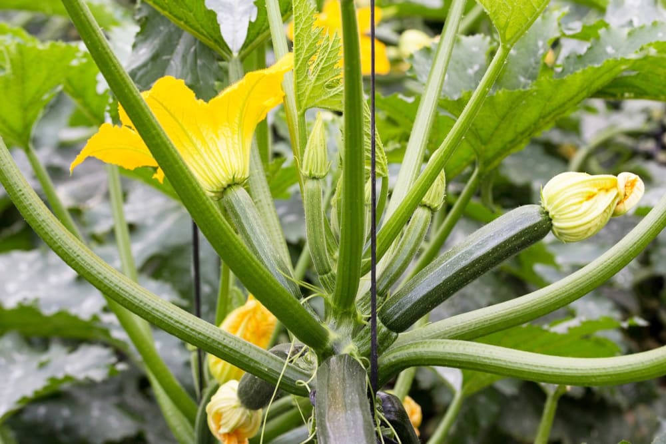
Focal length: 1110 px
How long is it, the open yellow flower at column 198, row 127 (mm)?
At full length, the open yellow flower at column 198, row 127 measures close to 166 mm.

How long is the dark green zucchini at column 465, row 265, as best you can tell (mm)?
The object referred to as the dark green zucchini at column 465, row 265 is roughly 144 mm long.

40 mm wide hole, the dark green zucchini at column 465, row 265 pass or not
yes

